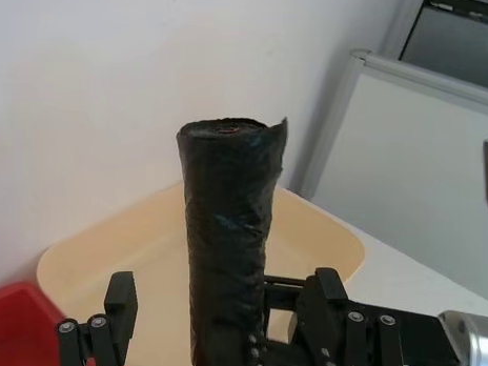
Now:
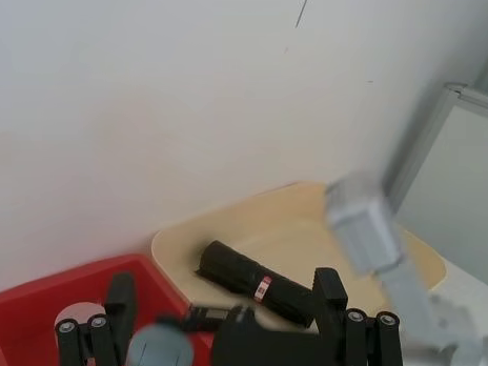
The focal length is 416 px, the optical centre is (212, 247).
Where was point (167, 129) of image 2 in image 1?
[28, 134]
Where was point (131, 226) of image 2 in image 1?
[8, 251]
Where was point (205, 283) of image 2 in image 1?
hidden
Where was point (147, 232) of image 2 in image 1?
[32, 254]
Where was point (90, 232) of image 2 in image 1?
out of view
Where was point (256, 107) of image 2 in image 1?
[140, 96]
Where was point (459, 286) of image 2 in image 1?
[381, 262]
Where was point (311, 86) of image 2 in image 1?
[204, 66]
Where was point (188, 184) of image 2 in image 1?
[73, 193]
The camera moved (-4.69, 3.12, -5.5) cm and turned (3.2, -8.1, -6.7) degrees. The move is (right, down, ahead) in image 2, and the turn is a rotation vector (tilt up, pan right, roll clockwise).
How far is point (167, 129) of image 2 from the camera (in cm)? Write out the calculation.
In image 1: (28, 134)
Lens distortion: small
Without the rotation = (28, 134) rotated by (-3.2, 8.1, 6.7) degrees = (108, 147)
Shift in x = 108 - 167 = -59 px
Pixels from centre = 108 - 212 = -104 px
Depth = (focal length * move right - pixels from centre * move ahead) / shift = (416 * (-4.69) - (-104) * (-5.5)) / (-59) = (-1951.04 - 572) / (-59) = -2523.04 / (-59) = 42.8 cm
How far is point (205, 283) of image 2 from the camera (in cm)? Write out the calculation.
In image 1: hidden, so can't triangulate
Depth by eye ≈ 58.5 cm
